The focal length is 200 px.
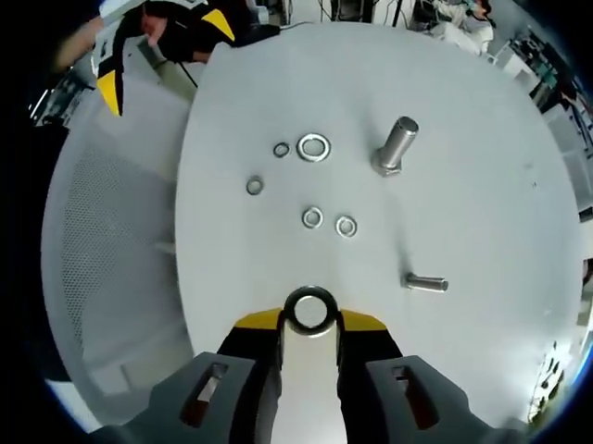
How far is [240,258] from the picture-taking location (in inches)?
6.81

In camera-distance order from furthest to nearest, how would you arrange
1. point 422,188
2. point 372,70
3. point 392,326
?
point 372,70, point 422,188, point 392,326

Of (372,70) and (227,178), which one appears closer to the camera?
(227,178)

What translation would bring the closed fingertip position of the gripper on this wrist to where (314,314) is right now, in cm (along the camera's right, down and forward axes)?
(0.6, 1.3, 3.2)

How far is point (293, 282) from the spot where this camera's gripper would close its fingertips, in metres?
0.043

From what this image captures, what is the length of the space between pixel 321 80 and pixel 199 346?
1.163 feet

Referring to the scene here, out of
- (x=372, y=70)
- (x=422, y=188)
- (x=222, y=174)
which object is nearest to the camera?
(x=422, y=188)

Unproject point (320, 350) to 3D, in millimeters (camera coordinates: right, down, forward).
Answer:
(15, 110, 150)

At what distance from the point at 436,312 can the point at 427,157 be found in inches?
6.41

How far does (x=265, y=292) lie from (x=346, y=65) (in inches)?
12.65

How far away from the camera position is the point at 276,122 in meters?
0.200

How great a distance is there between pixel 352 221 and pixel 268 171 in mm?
94

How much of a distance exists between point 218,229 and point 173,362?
0.175 meters

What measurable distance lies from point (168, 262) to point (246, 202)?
11.7 centimetres

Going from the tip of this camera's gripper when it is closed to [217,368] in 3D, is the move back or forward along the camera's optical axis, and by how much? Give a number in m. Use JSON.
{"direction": "back", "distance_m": 0.075}

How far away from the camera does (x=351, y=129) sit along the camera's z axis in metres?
0.191

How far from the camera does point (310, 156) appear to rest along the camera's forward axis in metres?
0.187

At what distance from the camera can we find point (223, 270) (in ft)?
0.565

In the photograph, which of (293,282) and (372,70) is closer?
(293,282)

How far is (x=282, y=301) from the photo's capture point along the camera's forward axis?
0.533ft

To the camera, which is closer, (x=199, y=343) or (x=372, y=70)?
(x=199, y=343)

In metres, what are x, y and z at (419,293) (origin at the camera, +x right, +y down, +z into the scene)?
(0.107, 0.062, 0.152)

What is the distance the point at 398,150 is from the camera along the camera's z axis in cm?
13.9

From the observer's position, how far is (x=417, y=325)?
0.479ft

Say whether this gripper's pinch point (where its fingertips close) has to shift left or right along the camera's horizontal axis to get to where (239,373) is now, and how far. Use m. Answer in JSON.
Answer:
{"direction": "left", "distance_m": 0.025}

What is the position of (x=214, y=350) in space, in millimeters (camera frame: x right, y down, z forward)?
(-90, 125, 156)

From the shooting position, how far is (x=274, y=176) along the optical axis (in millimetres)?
186
